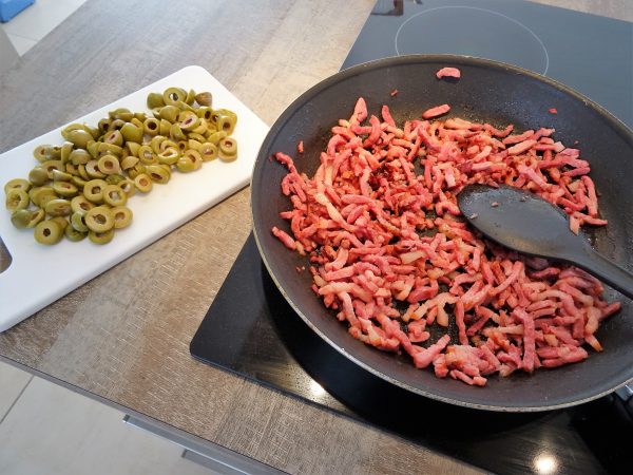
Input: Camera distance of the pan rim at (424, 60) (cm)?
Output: 44.4 cm.
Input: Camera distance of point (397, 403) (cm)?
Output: 35.2 cm.
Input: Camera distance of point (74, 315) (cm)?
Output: 38.5 cm.
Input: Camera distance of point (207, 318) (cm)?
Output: 37.6 cm.
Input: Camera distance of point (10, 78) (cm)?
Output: 49.1 cm.
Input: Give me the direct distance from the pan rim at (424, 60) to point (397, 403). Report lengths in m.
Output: 0.230 m.
